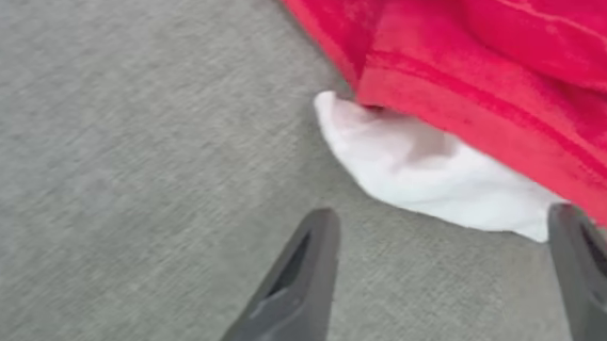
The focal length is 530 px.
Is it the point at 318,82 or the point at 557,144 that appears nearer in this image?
the point at 557,144

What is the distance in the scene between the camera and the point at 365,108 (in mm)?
175

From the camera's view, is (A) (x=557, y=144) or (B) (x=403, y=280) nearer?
(A) (x=557, y=144)

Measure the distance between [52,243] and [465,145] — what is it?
4.74 inches

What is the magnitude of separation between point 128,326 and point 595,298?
135mm

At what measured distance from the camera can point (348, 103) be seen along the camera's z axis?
0.578 feet

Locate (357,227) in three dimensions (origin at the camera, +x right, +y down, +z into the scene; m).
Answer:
(0.018, 0.019, 0.180)

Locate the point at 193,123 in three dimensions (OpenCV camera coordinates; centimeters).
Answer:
(-3.3, -1.5, 17.9)

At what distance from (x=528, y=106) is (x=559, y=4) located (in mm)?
36

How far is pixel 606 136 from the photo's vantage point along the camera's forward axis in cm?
14.7

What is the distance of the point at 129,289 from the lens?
0.561 feet

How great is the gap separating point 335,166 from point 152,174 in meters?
0.055

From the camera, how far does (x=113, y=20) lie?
182mm

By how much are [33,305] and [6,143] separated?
46mm

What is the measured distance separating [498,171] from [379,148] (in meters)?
0.039

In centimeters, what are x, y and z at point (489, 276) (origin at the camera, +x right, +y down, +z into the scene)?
(6.7, 4.0, 18.7)

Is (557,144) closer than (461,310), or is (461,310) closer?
(557,144)

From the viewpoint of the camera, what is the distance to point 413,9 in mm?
169

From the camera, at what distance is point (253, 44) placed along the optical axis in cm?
18.4

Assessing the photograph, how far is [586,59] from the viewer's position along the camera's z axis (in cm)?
14.5

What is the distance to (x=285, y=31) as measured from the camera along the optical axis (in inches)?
7.30
